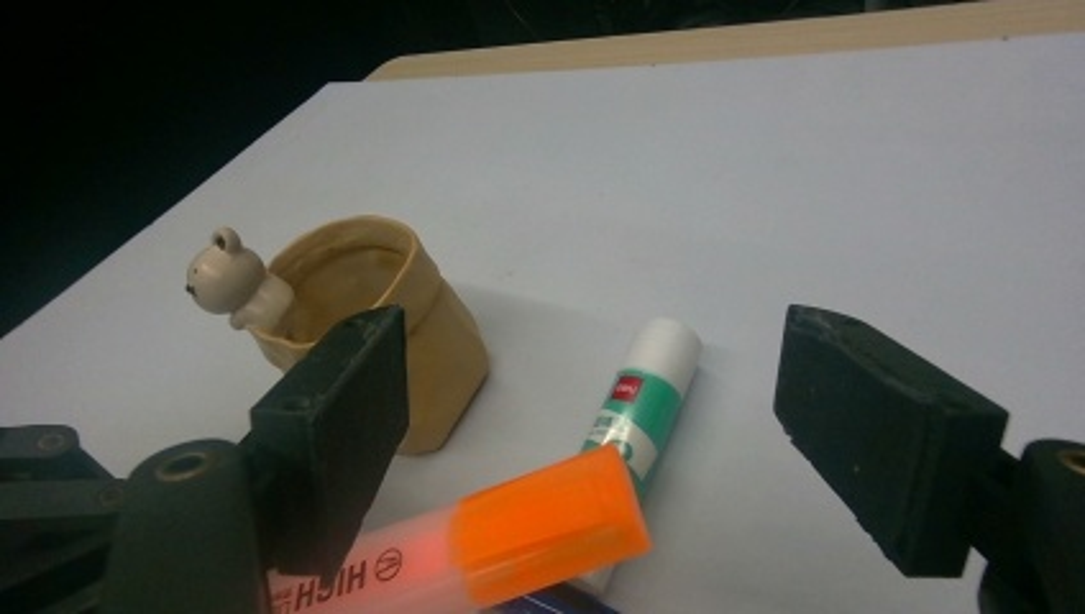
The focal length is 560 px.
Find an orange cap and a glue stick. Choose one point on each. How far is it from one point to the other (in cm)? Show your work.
Orange cap: at (551, 525), depth ≈ 11.5 cm
Glue stick: at (635, 420), depth ≈ 18.4 cm
Offset across the image ≈ 3.0 cm
Depth offset = 18.4 − 11.5 = 6.9 cm
Distance = √(offset across the image² + depth offset²) = √(3.0² + 6.9²) = 7.5 cm
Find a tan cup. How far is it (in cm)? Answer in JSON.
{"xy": [356, 267], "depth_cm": 24.4}
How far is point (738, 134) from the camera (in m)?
0.312
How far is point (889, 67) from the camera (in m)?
0.306
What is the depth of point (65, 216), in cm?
87.5
